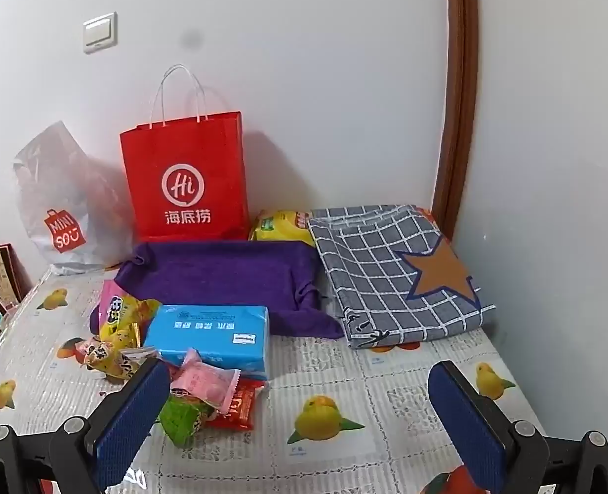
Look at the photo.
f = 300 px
Comparing how far the spot at pixel (427, 459) and the spot at pixel (251, 27) are from the camera, the farther is the spot at pixel (251, 27).
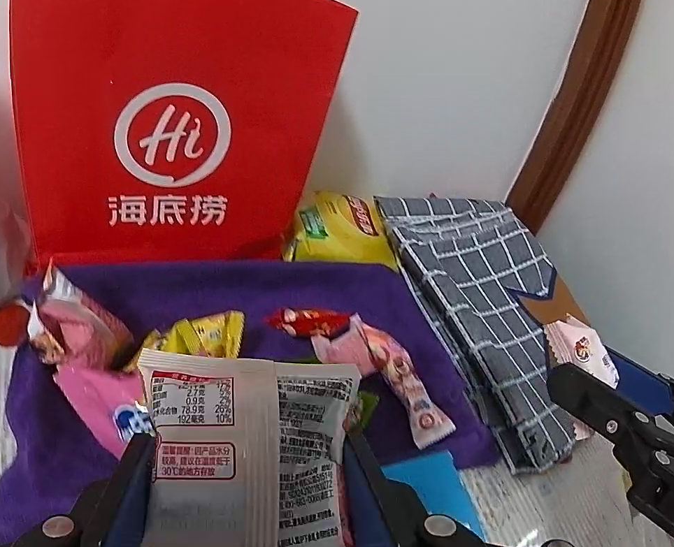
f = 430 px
Comparing how far the spot at pixel (453, 245) and the spot at pixel (138, 221) are from the camera, the farther is the spot at pixel (453, 245).
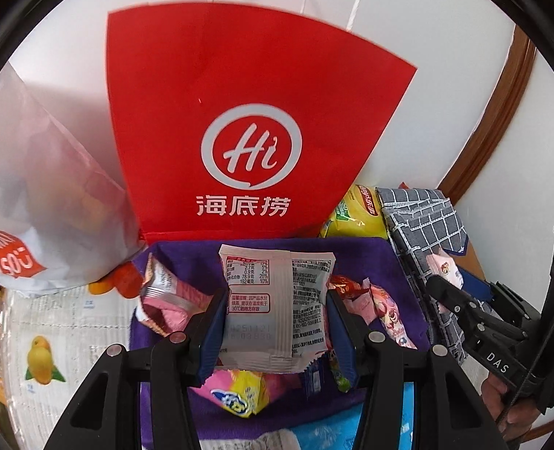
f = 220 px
Comparing how far the spot at pixel (134, 89) and the spot at pixel (145, 212) are from the camera, the farther is the spot at pixel (145, 212).
